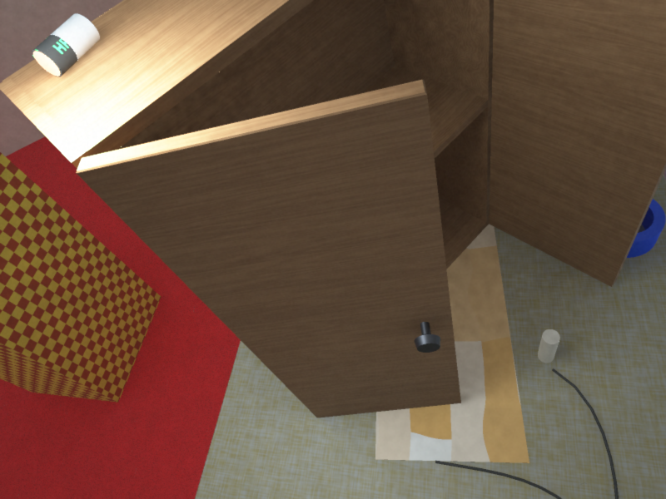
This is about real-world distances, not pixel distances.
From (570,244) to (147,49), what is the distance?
687mm

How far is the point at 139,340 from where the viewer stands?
1869mm

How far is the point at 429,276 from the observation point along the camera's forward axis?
435 millimetres

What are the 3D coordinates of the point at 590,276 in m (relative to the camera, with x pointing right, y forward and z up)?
(0.436, 0.806, -0.046)

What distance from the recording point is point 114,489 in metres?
1.581

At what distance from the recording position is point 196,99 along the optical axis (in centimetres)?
55.9

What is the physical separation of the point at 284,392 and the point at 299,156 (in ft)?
1.982

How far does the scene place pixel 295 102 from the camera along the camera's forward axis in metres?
0.665

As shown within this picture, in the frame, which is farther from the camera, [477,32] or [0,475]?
[0,475]

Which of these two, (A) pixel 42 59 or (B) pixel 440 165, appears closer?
(A) pixel 42 59

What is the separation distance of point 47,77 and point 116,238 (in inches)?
80.06

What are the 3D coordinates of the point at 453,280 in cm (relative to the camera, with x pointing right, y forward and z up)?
(21.9, 86.5, -5.7)

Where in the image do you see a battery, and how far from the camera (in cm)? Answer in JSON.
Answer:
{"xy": [66, 45], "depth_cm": 38.9}

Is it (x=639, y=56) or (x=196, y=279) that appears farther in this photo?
(x=639, y=56)

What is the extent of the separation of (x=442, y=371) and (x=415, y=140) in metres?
0.409

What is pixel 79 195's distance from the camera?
8.351 ft

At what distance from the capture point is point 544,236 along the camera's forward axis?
81.5 centimetres

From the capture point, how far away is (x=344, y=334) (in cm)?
52.9

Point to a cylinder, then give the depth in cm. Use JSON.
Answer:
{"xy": [549, 345], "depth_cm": 69.3}
